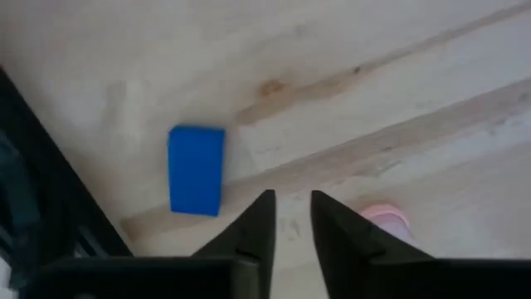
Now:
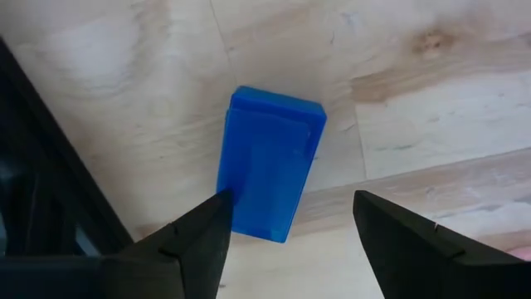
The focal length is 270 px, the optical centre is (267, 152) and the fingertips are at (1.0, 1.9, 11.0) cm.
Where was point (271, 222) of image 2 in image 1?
[205, 204]
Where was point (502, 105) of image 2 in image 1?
[321, 119]
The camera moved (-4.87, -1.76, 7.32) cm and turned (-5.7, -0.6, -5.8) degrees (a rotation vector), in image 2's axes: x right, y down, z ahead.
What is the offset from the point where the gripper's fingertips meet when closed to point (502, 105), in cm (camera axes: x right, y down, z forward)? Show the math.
Match in image 1: (321, 119)
Lens distortion: small
Corrected for the turn = (321, 119) rotated by (5.7, 0.6, 5.8) degrees = (329, 97)
Disparity in x = 329 - 502 = -173 px
Pixels from centre = 329 - 267 = 62 px
Depth = (focal length × move right - pixels from centre × move ahead) / disparity = (270 × (-4.87) - 62 × 7.32) / (-173) = (-1314.9 - 453.84) / (-173) = -1768.74 / (-173) = 10.2 cm
Right of the camera = (x - centre x) × depth / focal length = (502 - 267) × 10.2 / 270 = 8.9 cm
Down from the camera = (y - centre y) × depth / focal length = (105 - 152) × 10.2 / 270 = -1.8 cm
Offset = (right, down, depth) - fingertips = (8.9, -1.8, 10.2) - (1.0, 1.9, 11.0) = (7.9, -3.7, -0.8) cm
Would closing now pinch that exact spot? no
